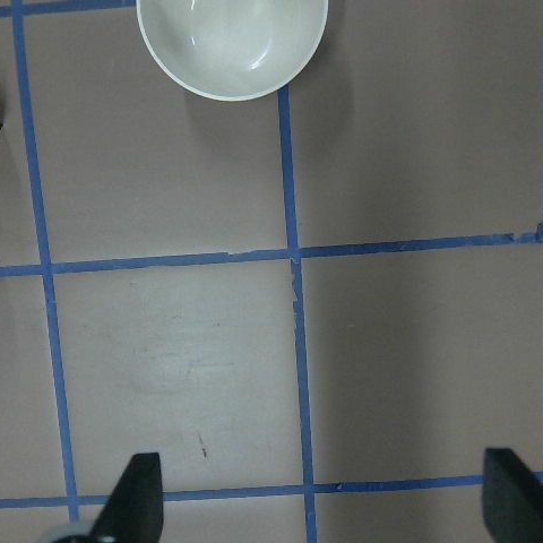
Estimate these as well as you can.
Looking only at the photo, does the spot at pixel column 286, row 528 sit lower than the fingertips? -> Yes.
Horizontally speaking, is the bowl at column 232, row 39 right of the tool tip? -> No.
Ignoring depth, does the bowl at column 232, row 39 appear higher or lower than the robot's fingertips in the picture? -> Higher.
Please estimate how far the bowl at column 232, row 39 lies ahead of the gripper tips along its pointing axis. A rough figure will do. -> 13 inches.
